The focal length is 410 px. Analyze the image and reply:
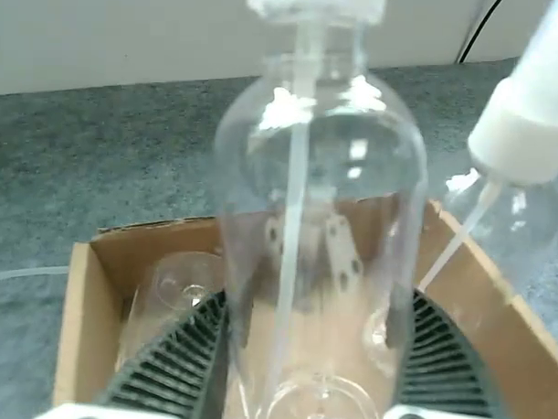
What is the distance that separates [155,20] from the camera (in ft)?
1.013

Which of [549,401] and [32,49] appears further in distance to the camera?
[32,49]

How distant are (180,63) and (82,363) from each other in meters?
0.265

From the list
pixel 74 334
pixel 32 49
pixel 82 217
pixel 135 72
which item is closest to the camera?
pixel 74 334

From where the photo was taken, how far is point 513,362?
146 millimetres

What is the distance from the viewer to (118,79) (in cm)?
33.2

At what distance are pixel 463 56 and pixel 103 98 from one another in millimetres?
340

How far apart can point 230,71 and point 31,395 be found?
0.273 metres

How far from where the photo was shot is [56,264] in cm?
20.8

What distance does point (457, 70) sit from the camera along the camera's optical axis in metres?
0.398

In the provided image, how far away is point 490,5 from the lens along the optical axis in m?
0.382

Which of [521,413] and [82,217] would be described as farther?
[82,217]

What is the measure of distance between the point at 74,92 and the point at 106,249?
210 mm

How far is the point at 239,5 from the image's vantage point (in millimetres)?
318

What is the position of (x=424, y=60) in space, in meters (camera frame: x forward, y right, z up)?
(0.402, 0.143, 0.146)

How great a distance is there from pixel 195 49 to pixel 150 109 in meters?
0.062

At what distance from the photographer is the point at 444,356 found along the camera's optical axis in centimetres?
9.0

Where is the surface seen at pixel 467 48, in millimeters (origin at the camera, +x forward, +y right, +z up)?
(408, 188, 160)

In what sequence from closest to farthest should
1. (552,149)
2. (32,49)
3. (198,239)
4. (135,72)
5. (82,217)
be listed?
(552,149)
(198,239)
(82,217)
(32,49)
(135,72)

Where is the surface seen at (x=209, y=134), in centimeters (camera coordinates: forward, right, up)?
(29.5, -4.9, 5.3)

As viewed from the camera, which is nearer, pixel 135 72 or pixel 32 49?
pixel 32 49

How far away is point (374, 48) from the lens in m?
0.377

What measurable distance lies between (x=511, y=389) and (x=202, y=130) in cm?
23.9
